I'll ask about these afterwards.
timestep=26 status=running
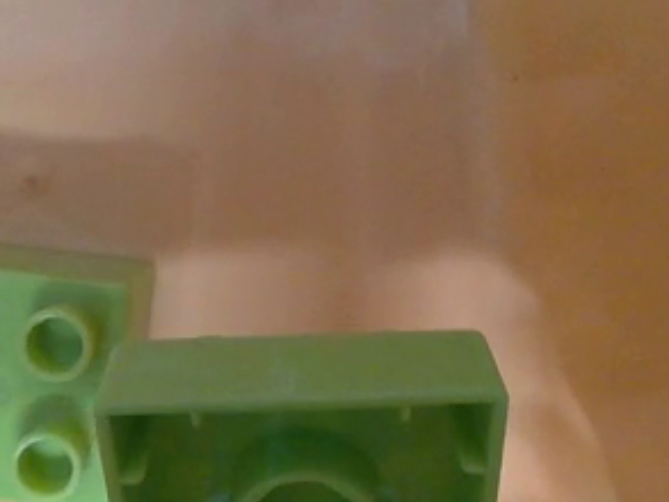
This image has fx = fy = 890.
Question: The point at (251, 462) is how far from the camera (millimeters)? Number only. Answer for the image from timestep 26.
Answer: 74

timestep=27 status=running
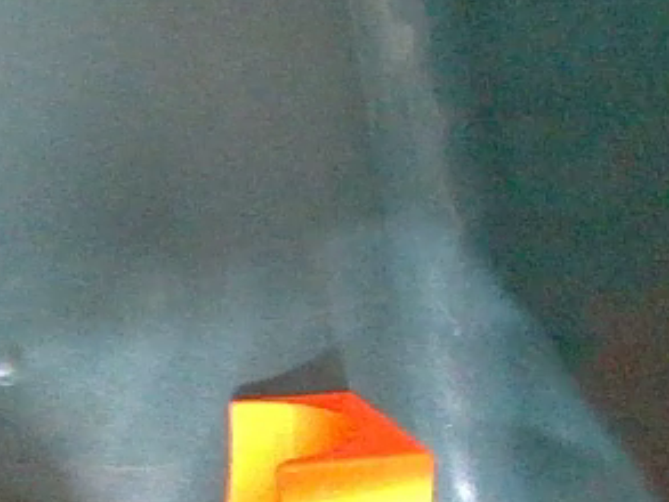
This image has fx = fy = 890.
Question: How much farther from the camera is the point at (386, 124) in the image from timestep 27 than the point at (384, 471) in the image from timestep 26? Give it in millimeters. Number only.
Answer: 59

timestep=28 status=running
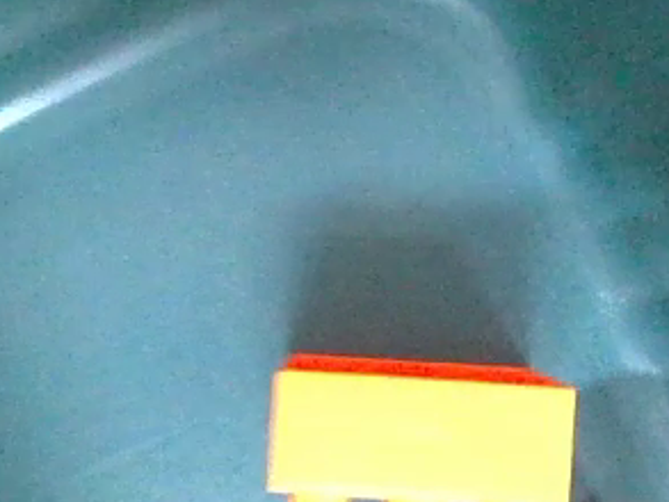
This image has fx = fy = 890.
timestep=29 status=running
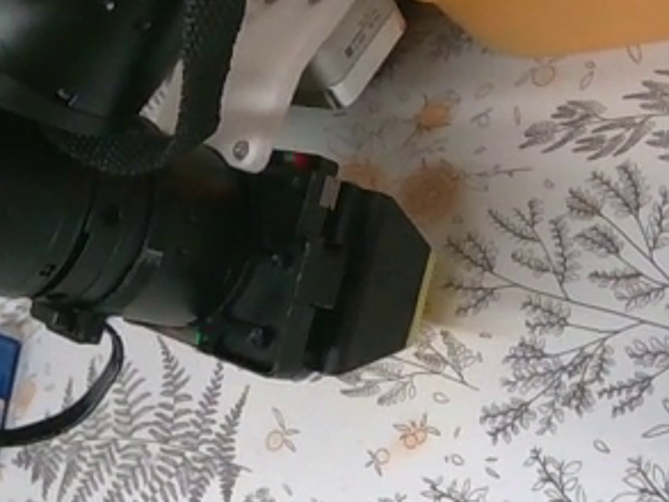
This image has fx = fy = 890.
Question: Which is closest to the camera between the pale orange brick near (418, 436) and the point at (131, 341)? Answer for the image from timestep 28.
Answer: pale orange brick near (418, 436)

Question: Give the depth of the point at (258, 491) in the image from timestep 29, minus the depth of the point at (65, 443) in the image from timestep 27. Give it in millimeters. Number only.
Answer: 227

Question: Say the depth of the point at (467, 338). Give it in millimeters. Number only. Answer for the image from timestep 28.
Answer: 174

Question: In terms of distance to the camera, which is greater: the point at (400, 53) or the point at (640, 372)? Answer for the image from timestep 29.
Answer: point at (400, 53)

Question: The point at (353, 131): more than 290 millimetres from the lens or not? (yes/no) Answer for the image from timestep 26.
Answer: No.

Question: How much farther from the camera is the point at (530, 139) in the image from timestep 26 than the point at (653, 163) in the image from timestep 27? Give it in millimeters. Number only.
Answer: 27

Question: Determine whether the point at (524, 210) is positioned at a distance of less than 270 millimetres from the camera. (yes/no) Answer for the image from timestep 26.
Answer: Yes.

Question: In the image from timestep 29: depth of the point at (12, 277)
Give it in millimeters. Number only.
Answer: 215

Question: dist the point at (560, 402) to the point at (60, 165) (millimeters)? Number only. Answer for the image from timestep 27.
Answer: 77

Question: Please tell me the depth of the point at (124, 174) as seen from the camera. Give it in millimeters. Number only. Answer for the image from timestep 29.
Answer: 212

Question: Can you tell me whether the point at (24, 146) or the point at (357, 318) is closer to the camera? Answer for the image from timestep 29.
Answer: point at (24, 146)

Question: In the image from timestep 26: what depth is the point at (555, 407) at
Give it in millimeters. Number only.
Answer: 131

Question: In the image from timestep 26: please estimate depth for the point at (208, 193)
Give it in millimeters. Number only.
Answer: 130

